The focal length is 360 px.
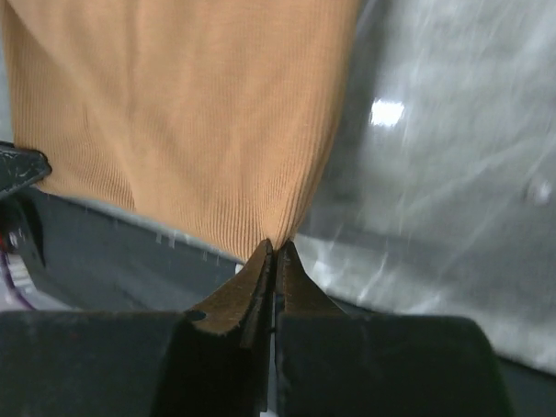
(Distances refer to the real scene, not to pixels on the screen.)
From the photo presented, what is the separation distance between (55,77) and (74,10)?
0.040 m

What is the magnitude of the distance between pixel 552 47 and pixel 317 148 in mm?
76

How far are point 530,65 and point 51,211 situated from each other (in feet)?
1.086

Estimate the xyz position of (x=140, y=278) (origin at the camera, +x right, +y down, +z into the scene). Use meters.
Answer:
(-0.101, 0.052, 0.269)

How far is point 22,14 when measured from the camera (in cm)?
18.5

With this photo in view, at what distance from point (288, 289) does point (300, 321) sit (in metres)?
0.060

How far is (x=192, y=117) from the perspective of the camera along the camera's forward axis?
16.5 centimetres

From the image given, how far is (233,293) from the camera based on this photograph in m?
0.092

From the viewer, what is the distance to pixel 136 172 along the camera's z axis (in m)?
0.190

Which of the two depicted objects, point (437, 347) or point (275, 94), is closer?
point (437, 347)

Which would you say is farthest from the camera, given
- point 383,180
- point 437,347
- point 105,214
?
point 105,214

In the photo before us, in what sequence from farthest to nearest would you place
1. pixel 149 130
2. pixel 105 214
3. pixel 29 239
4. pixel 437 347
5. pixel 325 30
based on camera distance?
pixel 29 239 → pixel 105 214 → pixel 149 130 → pixel 325 30 → pixel 437 347

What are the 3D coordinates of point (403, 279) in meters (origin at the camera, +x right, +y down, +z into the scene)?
(0.055, 0.031, 0.157)

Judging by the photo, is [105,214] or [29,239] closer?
[105,214]

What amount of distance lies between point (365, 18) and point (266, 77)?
0.136ft

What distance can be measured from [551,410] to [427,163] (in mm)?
116

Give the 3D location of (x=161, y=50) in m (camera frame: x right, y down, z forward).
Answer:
(-0.051, -0.070, 0.160)

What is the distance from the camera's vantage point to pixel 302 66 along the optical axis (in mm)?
130

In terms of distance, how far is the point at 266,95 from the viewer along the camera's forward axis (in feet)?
0.469

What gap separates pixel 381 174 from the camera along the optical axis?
0.464 feet

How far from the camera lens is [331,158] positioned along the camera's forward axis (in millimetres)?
150

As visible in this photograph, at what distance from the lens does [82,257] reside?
30.3 cm
